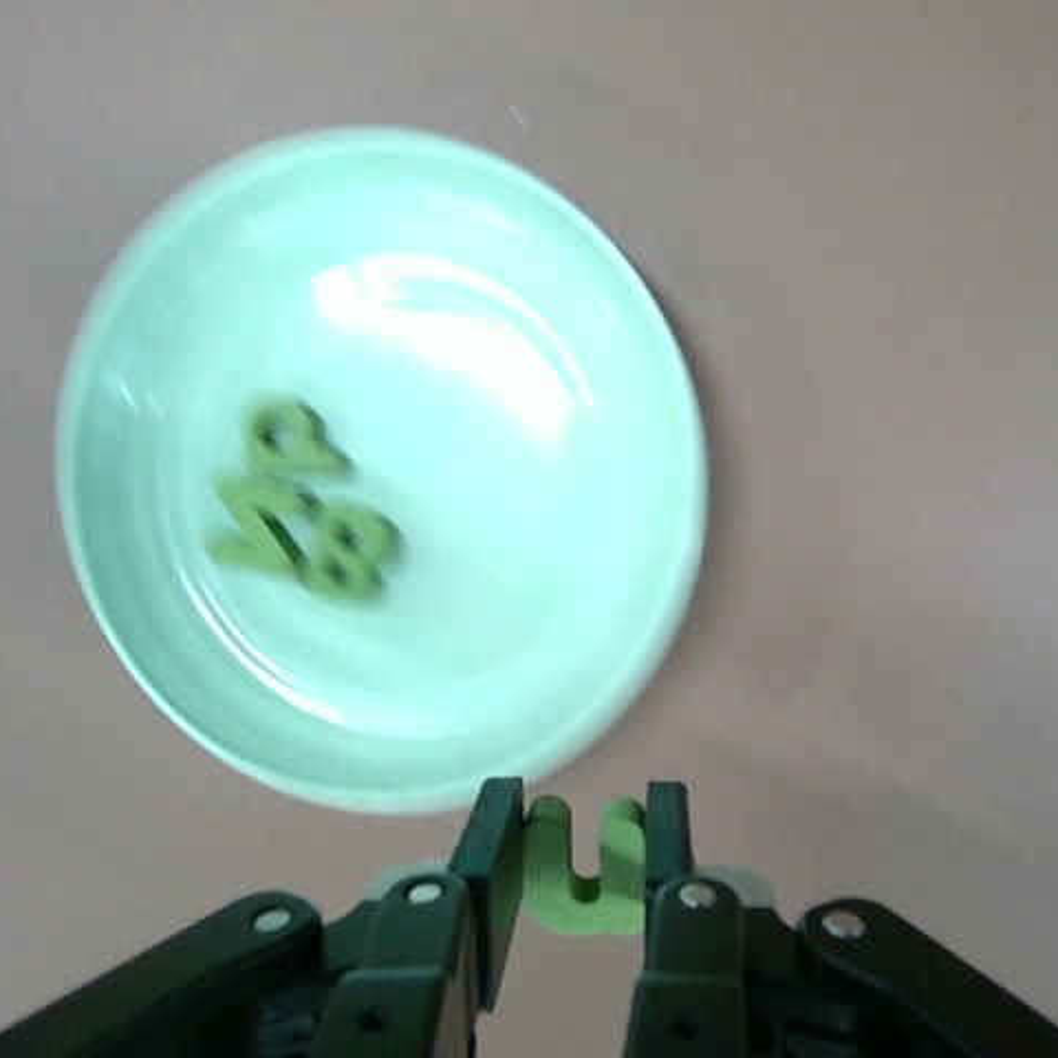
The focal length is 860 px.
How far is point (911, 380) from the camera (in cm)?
25.7
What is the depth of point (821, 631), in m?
0.266
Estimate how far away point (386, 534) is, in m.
0.272
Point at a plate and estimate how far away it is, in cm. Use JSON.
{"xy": [380, 450], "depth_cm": 27.3}
